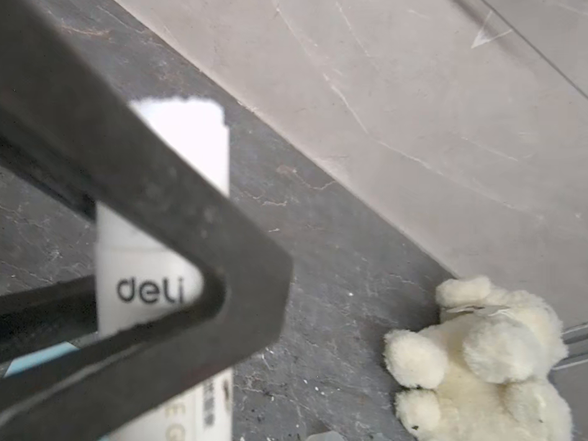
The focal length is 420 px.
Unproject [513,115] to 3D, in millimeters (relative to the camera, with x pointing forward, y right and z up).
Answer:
(580, 235, 108)

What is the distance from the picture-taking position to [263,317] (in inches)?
2.66

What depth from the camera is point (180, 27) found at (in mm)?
544

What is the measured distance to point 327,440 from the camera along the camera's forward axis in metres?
0.353

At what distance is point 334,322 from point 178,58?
0.354 meters

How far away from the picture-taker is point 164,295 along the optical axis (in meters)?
0.060

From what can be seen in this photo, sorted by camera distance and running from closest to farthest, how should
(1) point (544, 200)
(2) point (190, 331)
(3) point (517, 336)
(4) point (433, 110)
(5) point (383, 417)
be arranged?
1. (2) point (190, 331)
2. (3) point (517, 336)
3. (5) point (383, 417)
4. (4) point (433, 110)
5. (1) point (544, 200)

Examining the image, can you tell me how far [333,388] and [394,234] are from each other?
276 mm

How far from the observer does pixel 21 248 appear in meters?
0.276

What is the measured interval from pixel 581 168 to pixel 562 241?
0.356 feet

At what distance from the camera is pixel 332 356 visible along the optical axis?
44.0cm

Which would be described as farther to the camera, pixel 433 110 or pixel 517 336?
pixel 433 110

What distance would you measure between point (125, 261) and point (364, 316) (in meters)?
0.467

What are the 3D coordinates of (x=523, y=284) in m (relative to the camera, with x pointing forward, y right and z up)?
(0.729, 0.319, -0.094)

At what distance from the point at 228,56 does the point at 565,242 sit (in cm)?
50.3

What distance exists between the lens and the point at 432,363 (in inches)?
17.46

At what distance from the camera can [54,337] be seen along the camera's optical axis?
76 mm

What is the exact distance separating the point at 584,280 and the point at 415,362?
1.266ft

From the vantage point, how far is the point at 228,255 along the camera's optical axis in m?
0.060

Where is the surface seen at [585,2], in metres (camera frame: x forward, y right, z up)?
(0.510, 0.260, 0.189)

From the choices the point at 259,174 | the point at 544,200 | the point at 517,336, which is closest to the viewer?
the point at 517,336

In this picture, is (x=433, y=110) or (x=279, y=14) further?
(x=433, y=110)

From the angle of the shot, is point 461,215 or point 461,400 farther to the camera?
point 461,215
